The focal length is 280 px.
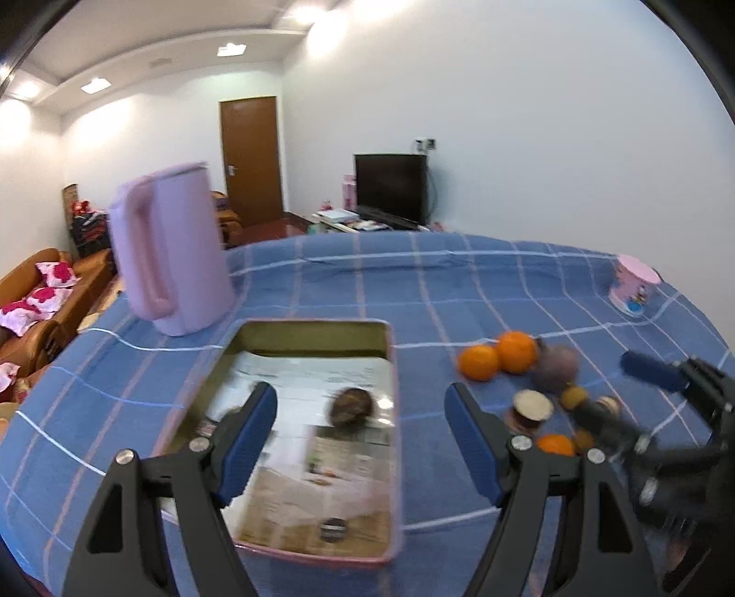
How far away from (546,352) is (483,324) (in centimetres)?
11.0

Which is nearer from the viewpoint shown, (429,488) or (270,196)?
(429,488)

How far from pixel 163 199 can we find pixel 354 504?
0.345 meters

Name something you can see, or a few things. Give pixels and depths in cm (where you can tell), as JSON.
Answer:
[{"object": "tin", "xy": [322, 441], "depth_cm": 19.8}, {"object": "pink cup", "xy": [634, 285]}]

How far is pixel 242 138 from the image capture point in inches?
129.19

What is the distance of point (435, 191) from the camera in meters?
1.596

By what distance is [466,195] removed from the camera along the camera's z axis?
140.6cm

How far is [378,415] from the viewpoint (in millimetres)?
217

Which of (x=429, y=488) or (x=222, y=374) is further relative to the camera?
(x=222, y=374)

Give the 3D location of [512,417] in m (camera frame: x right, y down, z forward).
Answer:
(0.120, 0.082, 0.187)

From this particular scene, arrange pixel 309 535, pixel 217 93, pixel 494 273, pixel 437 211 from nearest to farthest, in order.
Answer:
pixel 309 535 < pixel 494 273 < pixel 437 211 < pixel 217 93

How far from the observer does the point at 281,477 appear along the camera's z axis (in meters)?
0.169

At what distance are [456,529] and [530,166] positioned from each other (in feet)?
4.593

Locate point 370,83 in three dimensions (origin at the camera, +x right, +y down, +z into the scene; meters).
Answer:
(0.086, -1.835, 1.677)

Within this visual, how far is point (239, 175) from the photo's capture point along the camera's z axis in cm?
352.3

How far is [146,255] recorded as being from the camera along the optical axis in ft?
0.834

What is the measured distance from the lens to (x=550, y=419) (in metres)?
0.196

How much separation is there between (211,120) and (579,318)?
4486mm
